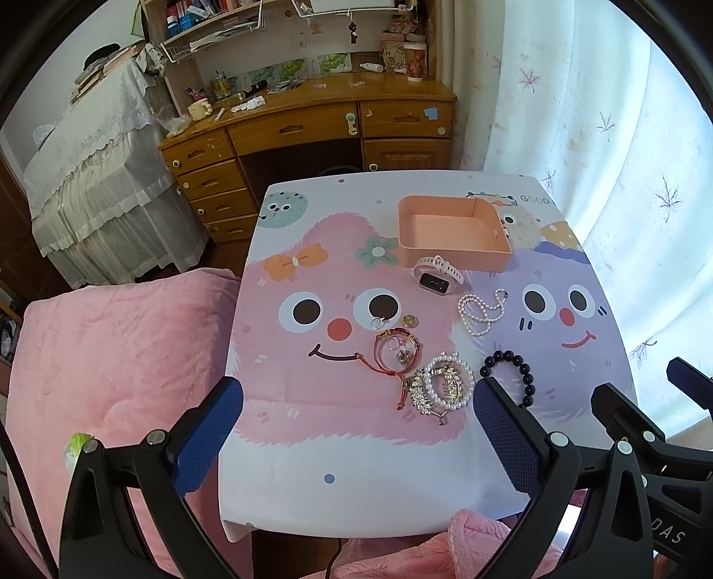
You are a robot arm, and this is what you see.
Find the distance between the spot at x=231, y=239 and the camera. approx. 51.9 inches
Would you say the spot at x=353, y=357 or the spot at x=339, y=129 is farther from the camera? the spot at x=339, y=129
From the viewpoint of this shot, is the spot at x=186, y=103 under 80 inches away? yes
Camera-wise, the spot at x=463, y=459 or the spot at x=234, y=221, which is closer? the spot at x=463, y=459
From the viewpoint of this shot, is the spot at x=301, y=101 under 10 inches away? no
